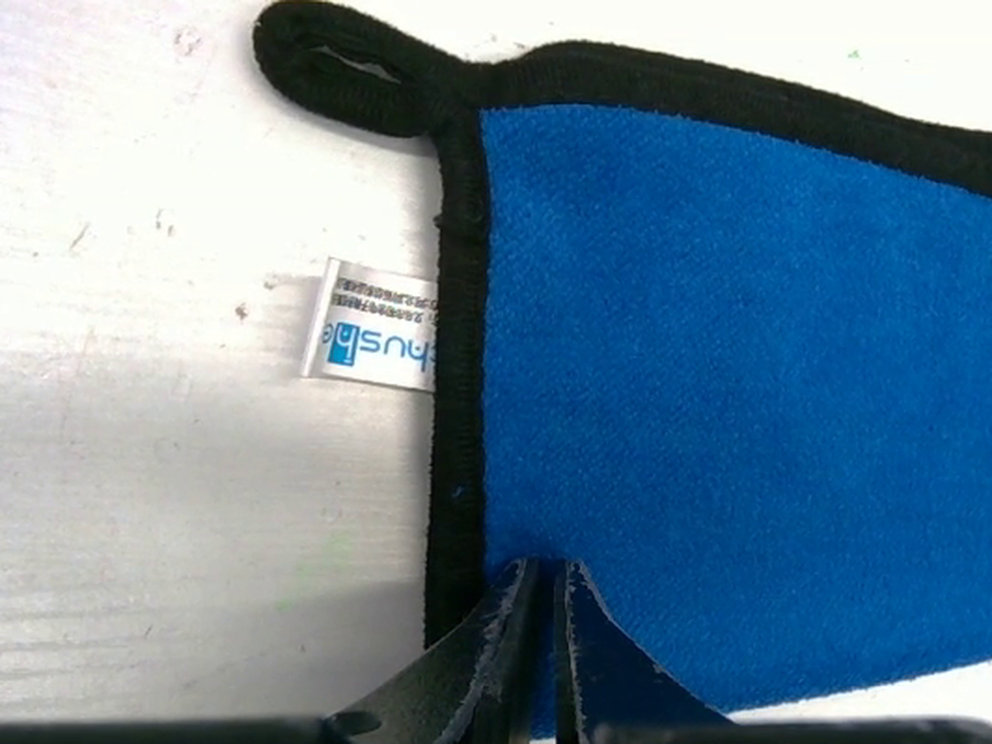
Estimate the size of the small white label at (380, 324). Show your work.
True size ≈ 2.1 cm
Edge pixels: (316, 317), (432, 331)
Size in pixels = √((432 - 316)² + (331 - 317)²) = 117 px
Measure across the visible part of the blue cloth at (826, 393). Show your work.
True size ≈ 13.6 cm
Edge pixels: (826, 151), (826, 690)
Size in pixels = 690 - 151 = 539 px
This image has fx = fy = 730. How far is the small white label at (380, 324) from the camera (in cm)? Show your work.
Depth = focal length · true size / size in pixels = 730 · 2.1 / 117 = 13.1 cm
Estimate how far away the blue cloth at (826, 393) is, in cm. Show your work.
Depth = focal length · true size / size in pixels = 730 · 13.6 / 539 = 18.4 cm
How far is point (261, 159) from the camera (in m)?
0.127
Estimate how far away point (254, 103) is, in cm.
12.6
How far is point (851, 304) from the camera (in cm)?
18.2
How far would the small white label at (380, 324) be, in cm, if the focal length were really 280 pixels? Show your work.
Depth = focal length · true size / size in pixels = 280 · 2.1 / 117 = 5.0 cm
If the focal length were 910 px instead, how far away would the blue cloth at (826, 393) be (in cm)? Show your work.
Depth = focal length · true size / size in pixels = 910 · 13.6 / 539 = 23.0 cm
